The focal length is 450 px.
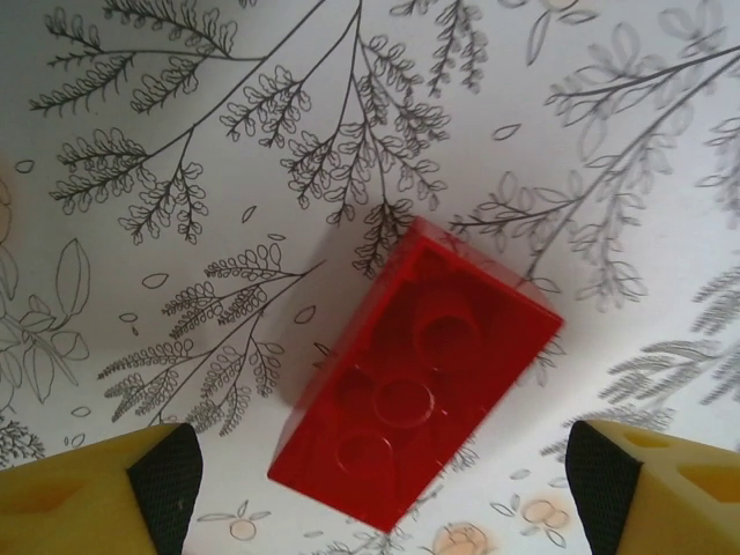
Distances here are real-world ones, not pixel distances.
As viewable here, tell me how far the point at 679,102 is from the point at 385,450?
9.3cm

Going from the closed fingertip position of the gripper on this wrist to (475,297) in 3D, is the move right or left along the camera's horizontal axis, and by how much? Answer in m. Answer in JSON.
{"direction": "right", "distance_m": 0.017}

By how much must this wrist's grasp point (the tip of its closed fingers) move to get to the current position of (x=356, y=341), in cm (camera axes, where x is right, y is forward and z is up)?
(-0.5, -0.6, 2.2)

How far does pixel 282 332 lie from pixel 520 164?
0.067 meters

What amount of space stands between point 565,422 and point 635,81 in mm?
82

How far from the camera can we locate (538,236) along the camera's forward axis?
100mm

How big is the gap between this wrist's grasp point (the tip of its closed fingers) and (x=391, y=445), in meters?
0.003

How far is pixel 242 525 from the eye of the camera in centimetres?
13.4

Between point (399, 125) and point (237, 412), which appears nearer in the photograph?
point (399, 125)

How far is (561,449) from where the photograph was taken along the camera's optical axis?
0.394 feet

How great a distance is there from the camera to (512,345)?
85 mm

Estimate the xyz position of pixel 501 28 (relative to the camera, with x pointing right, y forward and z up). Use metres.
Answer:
(0.025, 0.087, 0.048)

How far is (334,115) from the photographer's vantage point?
0.306ft

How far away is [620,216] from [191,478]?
10.6cm

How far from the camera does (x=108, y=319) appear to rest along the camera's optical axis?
0.112m

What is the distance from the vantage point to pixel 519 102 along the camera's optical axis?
9.1 centimetres

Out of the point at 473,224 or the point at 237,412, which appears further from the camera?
the point at 237,412

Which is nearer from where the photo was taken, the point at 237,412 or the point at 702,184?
the point at 702,184

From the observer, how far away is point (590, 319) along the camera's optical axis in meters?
0.107

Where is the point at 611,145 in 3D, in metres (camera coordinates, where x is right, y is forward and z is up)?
(0.049, 0.093, 0.028)

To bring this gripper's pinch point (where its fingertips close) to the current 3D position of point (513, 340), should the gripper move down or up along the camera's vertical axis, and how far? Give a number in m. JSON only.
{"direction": "up", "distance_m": 0.023}

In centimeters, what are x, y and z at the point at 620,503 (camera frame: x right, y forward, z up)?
(4.1, 7.5, -3.8)

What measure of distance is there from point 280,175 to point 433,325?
0.152ft

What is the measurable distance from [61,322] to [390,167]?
0.091 m

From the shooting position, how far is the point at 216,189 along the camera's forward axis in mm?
100
